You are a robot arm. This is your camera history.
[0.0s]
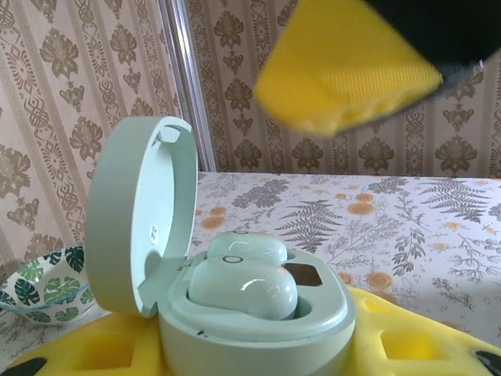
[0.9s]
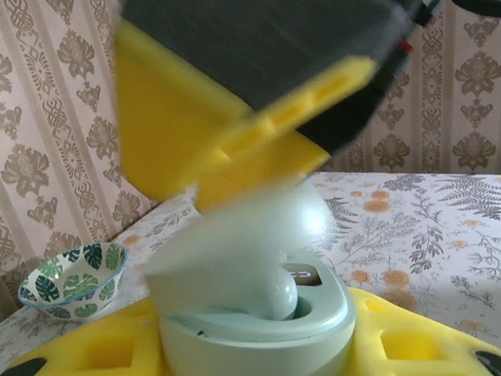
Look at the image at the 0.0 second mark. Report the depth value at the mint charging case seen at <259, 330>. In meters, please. 0.059
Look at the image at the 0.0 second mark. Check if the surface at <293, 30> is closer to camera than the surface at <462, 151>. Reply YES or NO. YES.
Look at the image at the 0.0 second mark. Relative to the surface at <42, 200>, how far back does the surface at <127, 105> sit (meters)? 0.144
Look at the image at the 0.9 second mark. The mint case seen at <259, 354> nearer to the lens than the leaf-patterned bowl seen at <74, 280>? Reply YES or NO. YES.
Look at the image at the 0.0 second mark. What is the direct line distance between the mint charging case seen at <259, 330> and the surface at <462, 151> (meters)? 0.718
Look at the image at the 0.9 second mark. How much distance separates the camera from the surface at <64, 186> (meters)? 0.555
